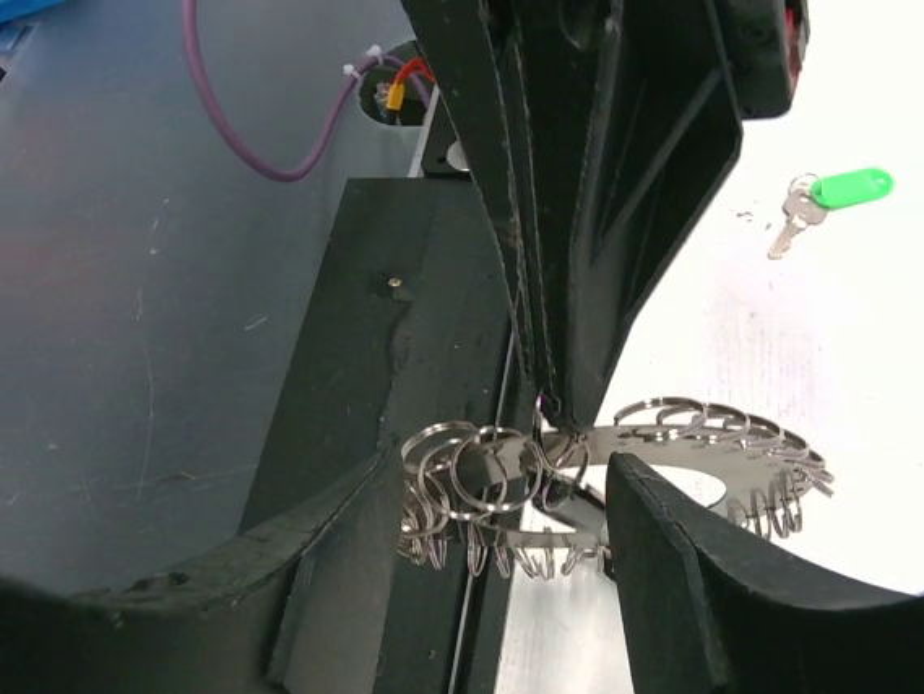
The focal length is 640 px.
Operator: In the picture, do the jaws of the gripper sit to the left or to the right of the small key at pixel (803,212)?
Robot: Left
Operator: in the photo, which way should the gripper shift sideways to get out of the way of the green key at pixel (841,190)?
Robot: Left
